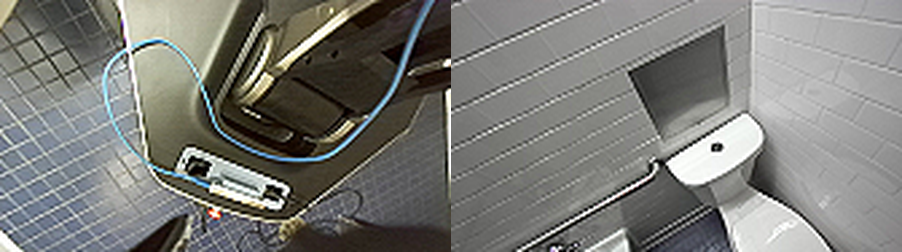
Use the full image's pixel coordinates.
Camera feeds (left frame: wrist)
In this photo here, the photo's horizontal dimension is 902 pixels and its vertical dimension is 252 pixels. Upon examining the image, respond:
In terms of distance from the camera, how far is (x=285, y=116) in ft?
1.167

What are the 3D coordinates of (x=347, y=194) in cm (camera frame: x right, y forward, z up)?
(52.7, 100.7, -25.9)

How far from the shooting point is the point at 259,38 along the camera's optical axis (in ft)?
1.142

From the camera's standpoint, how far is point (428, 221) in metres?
1.177

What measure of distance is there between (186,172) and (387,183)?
1.020 meters

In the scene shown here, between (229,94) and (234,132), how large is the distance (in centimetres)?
6.0

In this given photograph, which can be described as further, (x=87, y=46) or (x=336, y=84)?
(x=87, y=46)

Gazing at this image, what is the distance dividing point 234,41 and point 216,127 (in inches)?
5.46

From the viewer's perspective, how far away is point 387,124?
1.652 feet

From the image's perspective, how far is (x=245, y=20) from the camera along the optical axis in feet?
1.208

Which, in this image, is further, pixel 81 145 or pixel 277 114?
pixel 81 145

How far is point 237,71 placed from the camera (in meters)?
0.356

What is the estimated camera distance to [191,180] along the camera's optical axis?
1.300 ft

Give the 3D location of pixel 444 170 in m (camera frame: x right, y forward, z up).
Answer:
(1.016, 1.092, -0.171)

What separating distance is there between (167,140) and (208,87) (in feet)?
0.352

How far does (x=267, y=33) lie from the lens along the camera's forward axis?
33.5 cm

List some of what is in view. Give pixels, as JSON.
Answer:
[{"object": "blue cable", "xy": [186, 57]}]

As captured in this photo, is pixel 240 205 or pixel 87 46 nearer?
pixel 240 205
